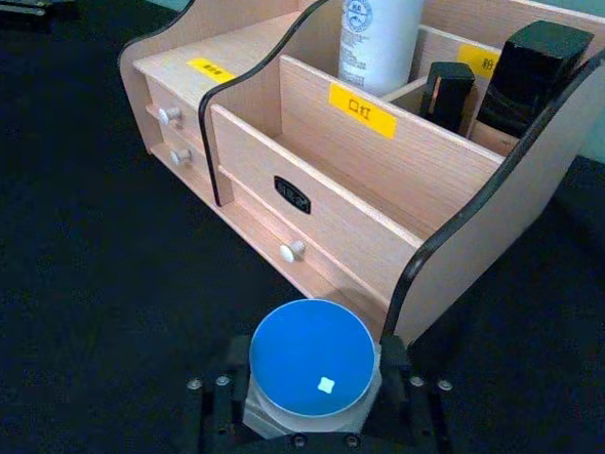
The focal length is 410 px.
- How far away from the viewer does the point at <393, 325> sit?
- 7.1 inches
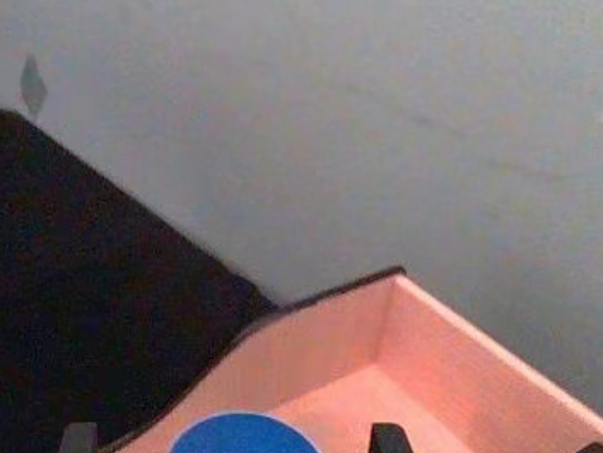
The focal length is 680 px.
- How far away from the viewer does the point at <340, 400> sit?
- 12.7 inches
